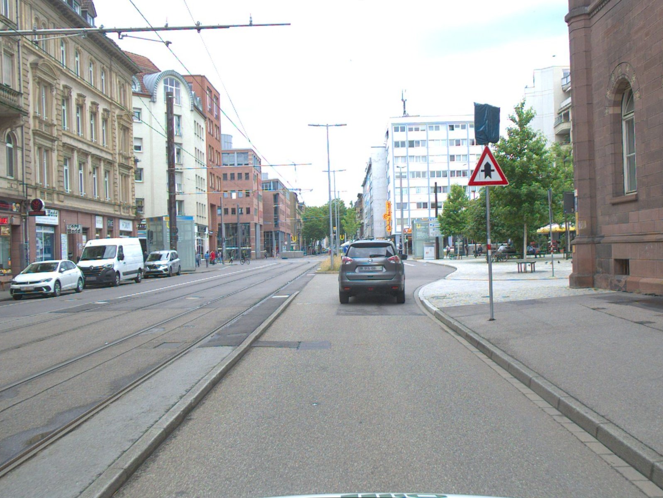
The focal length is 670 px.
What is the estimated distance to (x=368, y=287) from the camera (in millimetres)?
17235

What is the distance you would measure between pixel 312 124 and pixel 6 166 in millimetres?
16949

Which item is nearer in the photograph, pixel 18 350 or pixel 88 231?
pixel 18 350

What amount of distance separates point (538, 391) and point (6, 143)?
32862 millimetres

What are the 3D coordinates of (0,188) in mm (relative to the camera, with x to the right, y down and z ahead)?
(-16019, -2785, 33040)

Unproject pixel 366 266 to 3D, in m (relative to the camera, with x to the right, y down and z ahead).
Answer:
(0.92, 0.44, 17.33)

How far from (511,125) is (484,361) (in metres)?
25.8

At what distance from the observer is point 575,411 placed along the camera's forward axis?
6168 millimetres

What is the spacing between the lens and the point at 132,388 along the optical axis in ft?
23.9

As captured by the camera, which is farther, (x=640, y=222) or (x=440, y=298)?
(x=440, y=298)

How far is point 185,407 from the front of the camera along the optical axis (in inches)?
247

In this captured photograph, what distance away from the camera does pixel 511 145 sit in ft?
103

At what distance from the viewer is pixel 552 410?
6388mm

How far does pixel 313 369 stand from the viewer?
8.46m

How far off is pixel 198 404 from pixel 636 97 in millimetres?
13096

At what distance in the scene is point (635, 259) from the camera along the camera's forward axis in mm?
15534

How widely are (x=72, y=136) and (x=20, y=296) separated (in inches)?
686

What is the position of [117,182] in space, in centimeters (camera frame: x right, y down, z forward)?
(-1571, -461, 4980)

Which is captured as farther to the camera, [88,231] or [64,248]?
[88,231]

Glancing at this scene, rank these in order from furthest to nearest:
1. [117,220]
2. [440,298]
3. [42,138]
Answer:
1. [117,220]
2. [42,138]
3. [440,298]

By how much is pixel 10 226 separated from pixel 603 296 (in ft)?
94.9

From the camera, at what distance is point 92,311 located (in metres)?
18.0

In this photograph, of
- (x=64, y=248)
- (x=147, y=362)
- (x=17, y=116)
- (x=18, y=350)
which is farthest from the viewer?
(x=64, y=248)
